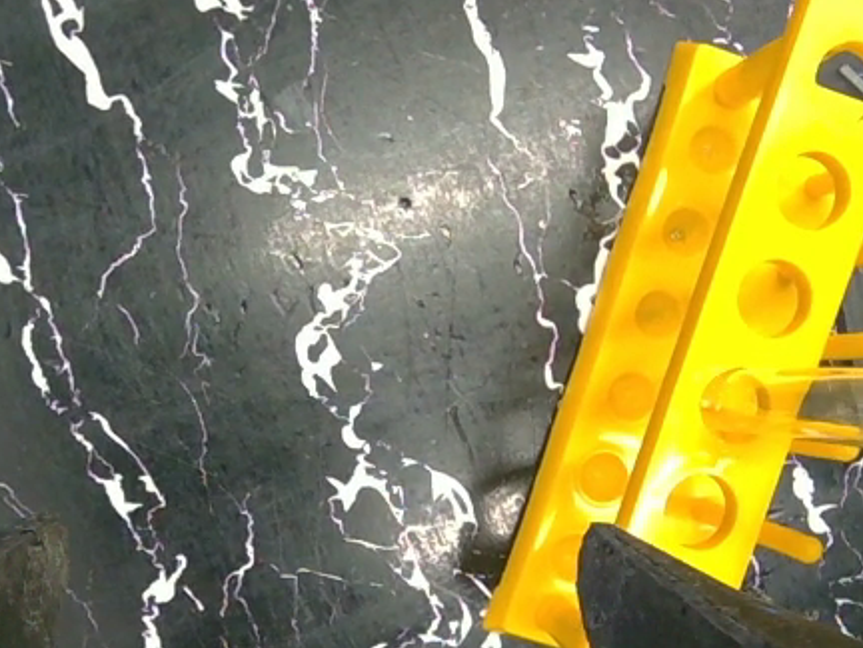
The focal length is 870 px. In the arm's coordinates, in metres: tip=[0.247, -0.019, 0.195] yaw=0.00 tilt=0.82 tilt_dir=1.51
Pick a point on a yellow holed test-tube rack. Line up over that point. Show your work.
Yellow holed test-tube rack: at (774, 153)
Spot straight below the gripper: (291, 453)
Error right in the picture ≈ 0.126 m
Error up in the picture ≈ 0.088 m
Picture right, in the arm's axes = (cos(yaw), sin(yaw)) = (cos(0.00), sin(0.00)) = (1.000, 0.000)
Picture up, in the arm's axes = (-sin(yaw), cos(yaw)) = (0.000, 1.000)
Move = error right × picture right + error up × picture up = 0.126 × (1.000, 0.000) + 0.088 × (0.000, 1.000) = (0.126, 0.088) m
New position = tip + move = (0.247, -0.019) + (0.126, 0.088) = (0.373, 0.069) m
Distance to move = √(0.126² + 0.088²) = 0.154 m
Lined up before moving (within 0.02 m)? 0.154 ≥ 0.02, so no
